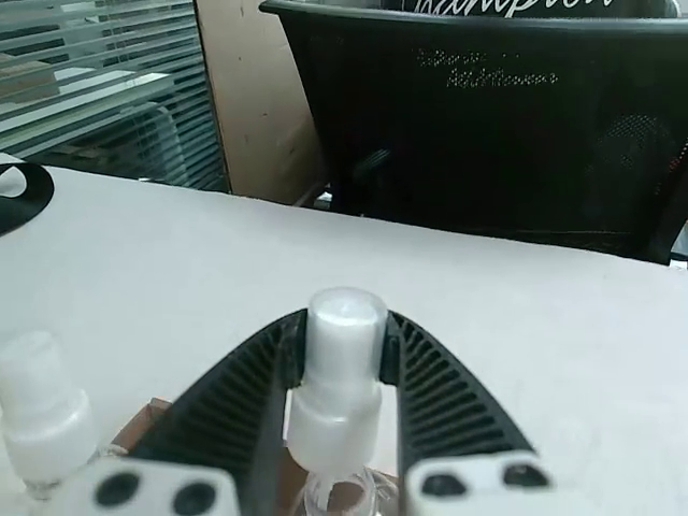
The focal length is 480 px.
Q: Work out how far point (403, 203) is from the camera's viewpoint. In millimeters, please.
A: 630 millimeters
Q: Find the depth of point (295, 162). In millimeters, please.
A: 1406 millimeters
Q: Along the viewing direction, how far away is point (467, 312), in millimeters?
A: 369 millimeters
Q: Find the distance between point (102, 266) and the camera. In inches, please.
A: 16.6 inches
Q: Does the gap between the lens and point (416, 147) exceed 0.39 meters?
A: Yes
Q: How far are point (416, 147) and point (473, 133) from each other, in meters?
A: 0.073 meters
